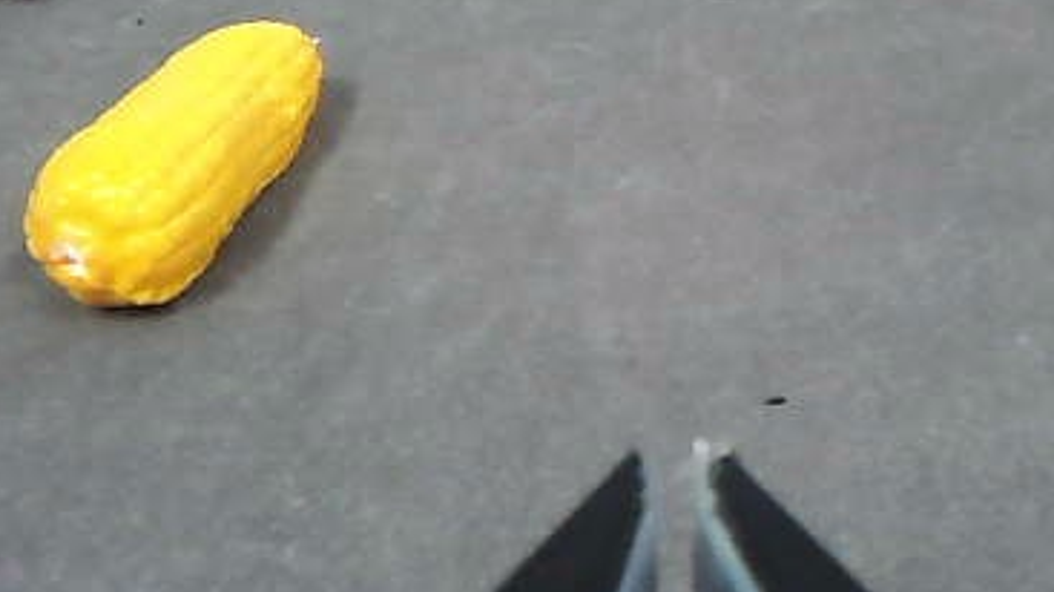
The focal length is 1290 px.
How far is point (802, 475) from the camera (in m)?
0.294
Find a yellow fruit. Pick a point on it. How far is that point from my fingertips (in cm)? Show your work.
Where the fingertips would meet: at (688, 481), depth ≈ 13.4 cm
Yellow fruit: at (133, 205), depth ≈ 33.2 cm
Ahead = object depth - fingertip depth = 33.2 - 13.4 = 19.8 cm
Right of the fingertips ≈ -14.2 cm
Down from the fingertips ≈ -3.2 cm
Straight-line distance = √(ahead² + right² + down²) = √(19.8² + (-14.2)² + (-3.2)²) = 24.6 cm
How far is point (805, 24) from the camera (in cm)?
48.5
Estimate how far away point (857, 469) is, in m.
0.295
